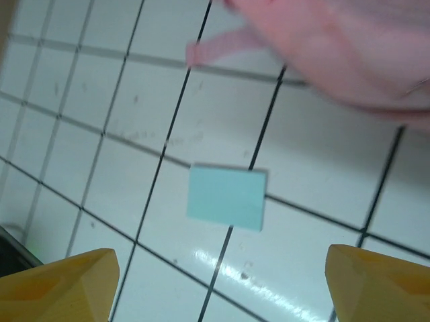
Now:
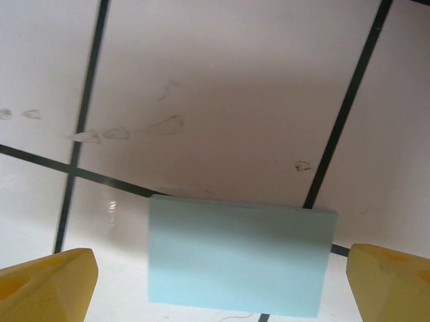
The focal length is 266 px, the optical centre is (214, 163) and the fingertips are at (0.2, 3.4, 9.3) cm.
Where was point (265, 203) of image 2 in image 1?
[233, 168]
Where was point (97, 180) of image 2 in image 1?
[170, 159]
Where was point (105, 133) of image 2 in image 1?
[175, 140]
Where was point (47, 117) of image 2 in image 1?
[157, 135]
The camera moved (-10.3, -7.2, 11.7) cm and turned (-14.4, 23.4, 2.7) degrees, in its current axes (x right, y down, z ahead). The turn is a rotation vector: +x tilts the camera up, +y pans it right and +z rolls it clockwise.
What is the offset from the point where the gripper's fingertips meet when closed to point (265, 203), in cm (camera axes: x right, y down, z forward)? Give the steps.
Same point in image 1: (233, 168)
Lens distortion: small
Without the rotation = (233, 168) rotated by (14.4, -23.4, -2.7) degrees = (118, 99)
Disparity in x = 118 - 265 = -147 px
Pixels from centre = 118 - 214 = -96 px
Depth = (focal length · move right - pixels from centre · move ahead) / disparity = (266 · (-10.3) - (-96) · 11.7) / (-147) = (-2739.8 - (-1123.2)) / (-147) = -1616.6 / (-147) = 11.0 cm
Right of the camera = (x - centre x) · depth / focal length = (265 - 214) · 11.0 / 266 = 2.1 cm
Down from the camera = (y - centre y) · depth / focal length = (203 - 163) · 11.0 / 266 = 1.7 cm
From the fingertips = (right, down, depth) - fingertips = (2.1, 1.7, 11.0) - (0.2, 3.4, 9.3) = (1.9, -1.7, 1.7) cm
Between the fingers? no
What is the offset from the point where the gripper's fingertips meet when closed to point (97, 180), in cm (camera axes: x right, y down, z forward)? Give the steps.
Same point in image 1: (170, 159)
Lens distortion: small
Without the rotation = (170, 159) rotated by (14.4, -23.4, -2.7) degrees = (35, 88)
Disparity in y = 88 - 180 = -92 px
Pixels from centre = 88 - 163 = -75 px
Depth = (focal length · move down - pixels from centre · move ahead) / disparity = (266 · (-7.2) - (-75) · 11.7) / (-92) = (-1915.2 - (-877.5)) / (-92) = -1037.7 / (-92) = 11.3 cm
Right of the camera = (x - centre x) · depth / focal length = (97 - 214) · 11.3 / 266 = -5.0 cm
Down from the camera = (y - centre y) · depth / focal length = (180 - 163) · 11.3 / 266 = 0.7 cm
From the fingertips = (right, down, depth) - fingertips = (-5.0, 0.7, 11.3) - (0.2, 3.4, 9.3) = (-5.2, -2.7, 2.0) cm
Between the fingers? no
